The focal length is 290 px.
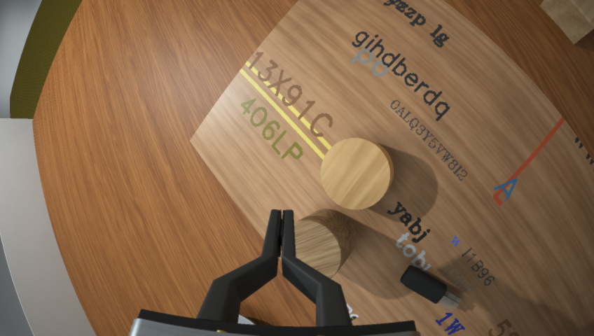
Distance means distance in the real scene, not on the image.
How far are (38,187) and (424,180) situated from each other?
2.695 feet

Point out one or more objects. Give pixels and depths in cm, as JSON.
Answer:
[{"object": "cylinder", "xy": [324, 240], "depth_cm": 17.4}, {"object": "plug", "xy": [430, 288], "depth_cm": 17.3}, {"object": "block", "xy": [571, 16], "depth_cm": 10.7}]

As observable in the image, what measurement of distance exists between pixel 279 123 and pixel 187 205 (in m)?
0.13

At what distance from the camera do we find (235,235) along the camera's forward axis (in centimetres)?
25.4

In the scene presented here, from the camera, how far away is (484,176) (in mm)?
166

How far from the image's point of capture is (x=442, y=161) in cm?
17.8

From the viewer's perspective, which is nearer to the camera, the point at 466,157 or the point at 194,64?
the point at 466,157

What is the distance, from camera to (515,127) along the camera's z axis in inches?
6.06

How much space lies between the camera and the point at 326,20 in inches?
8.09

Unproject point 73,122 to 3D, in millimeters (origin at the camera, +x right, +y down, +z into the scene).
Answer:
(-406, -82, 406)

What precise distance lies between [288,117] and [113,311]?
1.533 feet

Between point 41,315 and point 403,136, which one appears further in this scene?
point 41,315

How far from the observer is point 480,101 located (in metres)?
0.16

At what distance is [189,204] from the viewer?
0.909 ft

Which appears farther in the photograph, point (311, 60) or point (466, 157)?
point (311, 60)

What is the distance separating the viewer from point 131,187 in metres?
0.32

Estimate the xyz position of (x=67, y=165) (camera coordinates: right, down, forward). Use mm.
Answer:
(-441, -5, 427)

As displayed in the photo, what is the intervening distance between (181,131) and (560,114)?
33.4 cm
